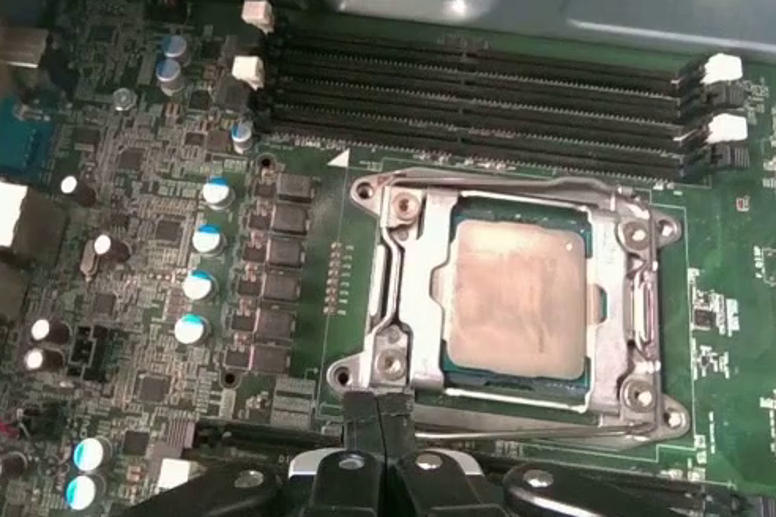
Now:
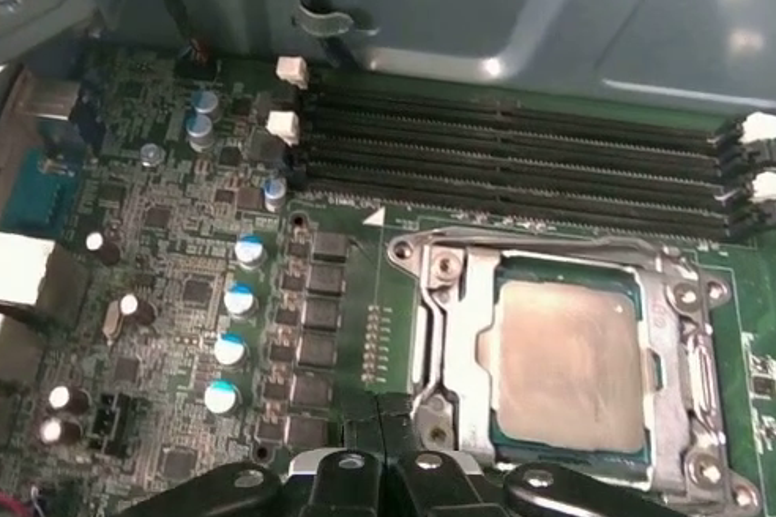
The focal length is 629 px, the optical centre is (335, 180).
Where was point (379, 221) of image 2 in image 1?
[343, 163]
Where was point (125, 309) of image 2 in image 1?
[98, 249]
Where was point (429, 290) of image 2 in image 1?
[389, 229]
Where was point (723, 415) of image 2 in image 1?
[661, 345]
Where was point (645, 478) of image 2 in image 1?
[583, 401]
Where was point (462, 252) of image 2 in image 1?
[421, 193]
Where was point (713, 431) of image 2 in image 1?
[650, 359]
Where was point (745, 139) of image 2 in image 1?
[706, 80]
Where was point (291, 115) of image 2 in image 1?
[255, 60]
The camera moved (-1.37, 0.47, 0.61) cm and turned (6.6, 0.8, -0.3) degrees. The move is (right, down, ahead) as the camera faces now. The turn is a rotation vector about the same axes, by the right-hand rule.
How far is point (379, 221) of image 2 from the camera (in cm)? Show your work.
In image 1: (343, 163)
Lens distortion: small
With the camera's turn undone = (343, 163) rotated by (-6.6, -0.8, 0.3) degrees = (334, 236)
Shift in x = 334 - 379 = -45 px
Pixels from centre = 334 - 335 = -1 px
Depth = (focal length * move right - pixels from centre * move ahead) / shift = (629 * (-1.37) - (-1) * 0.61) / (-45) = (-861.73 - (-0.61)) / (-45) = -861.12 / (-45) = 19.1 cm
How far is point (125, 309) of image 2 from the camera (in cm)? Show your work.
In image 1: (98, 249)
Lens distortion: small
With the camera's turn undone = (98, 249) rotated by (-6.6, -0.8, 0.3) degrees = (83, 323)
Shift in x = 83 - 125 = -42 px
Pixels from centre = 83 - 335 = -252 px
Depth = (focal length * move right - pixels from centre * move ahead) / shift = (629 * (-1.37) - (-252) * 0.61) / (-42) = (-861.73 - (-153.72)) / (-42) = -708.01 / (-42) = 16.9 cm
